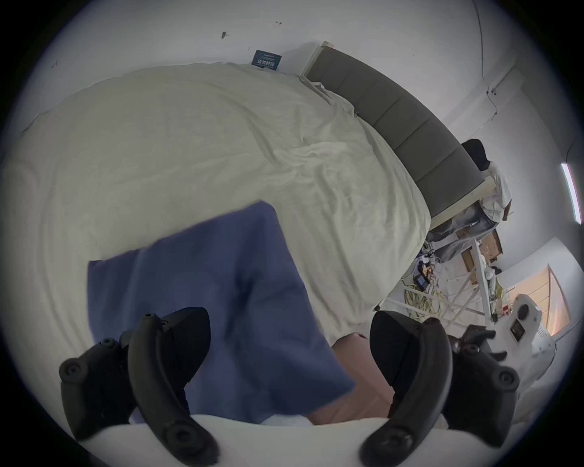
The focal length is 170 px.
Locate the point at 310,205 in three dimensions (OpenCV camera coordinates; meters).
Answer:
(0.031, -0.051, 0.302)

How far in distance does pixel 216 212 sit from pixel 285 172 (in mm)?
152

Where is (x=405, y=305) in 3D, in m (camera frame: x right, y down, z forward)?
(0.889, 0.558, 1.097)

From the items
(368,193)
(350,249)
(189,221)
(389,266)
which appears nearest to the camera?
(189,221)

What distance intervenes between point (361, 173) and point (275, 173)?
0.277 metres

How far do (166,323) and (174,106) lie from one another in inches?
17.44

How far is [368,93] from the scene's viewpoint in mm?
586

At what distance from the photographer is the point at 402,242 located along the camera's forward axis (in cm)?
39.1

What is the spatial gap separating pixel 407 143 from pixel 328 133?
0.390 m

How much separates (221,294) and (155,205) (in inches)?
5.79

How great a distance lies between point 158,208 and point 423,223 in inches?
28.62

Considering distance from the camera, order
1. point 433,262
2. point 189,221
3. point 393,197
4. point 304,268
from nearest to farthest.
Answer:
1. point 189,221
2. point 304,268
3. point 393,197
4. point 433,262

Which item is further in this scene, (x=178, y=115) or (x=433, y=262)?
(x=433, y=262)

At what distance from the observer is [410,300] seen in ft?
3.775

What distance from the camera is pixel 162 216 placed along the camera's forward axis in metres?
0.180

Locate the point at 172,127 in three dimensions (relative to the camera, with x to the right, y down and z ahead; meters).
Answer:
(-0.232, -0.207, 0.237)

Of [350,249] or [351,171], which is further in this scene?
[351,171]

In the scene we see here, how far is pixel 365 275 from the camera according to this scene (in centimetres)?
29.3

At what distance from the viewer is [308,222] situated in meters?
0.282

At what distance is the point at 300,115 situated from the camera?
1.473 ft

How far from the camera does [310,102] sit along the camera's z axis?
1.792ft

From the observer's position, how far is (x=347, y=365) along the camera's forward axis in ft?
0.706
